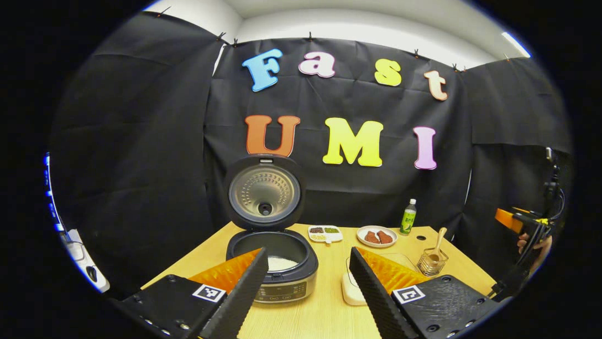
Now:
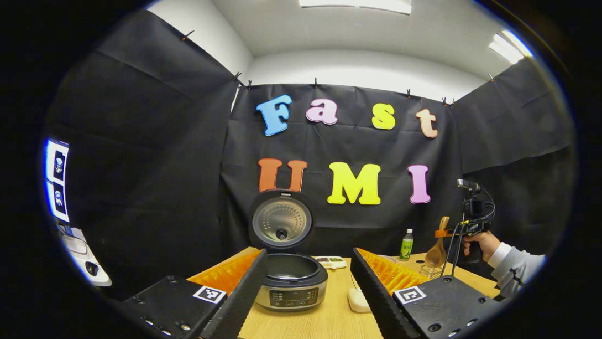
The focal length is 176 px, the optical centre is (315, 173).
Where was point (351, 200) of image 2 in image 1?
[350, 161]
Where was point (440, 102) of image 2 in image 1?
[450, 67]
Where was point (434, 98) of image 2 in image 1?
[444, 62]
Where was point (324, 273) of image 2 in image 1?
[315, 259]
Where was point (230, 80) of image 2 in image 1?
[212, 40]
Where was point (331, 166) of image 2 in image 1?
[328, 122]
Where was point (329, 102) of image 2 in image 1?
[326, 55]
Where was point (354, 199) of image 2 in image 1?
[352, 159]
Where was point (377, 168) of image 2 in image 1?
[379, 126]
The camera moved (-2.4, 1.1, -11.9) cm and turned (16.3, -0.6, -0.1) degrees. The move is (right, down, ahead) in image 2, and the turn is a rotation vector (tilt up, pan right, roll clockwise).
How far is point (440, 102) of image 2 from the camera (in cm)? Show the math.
Match in image 1: (450, 67)
Lens distortion: too large to triangulate
Depth by eye: about 122.1 cm
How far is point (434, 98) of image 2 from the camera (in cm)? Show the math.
Match in image 1: (444, 62)
Lens distortion: too large to triangulate
Depth by eye: about 125.5 cm
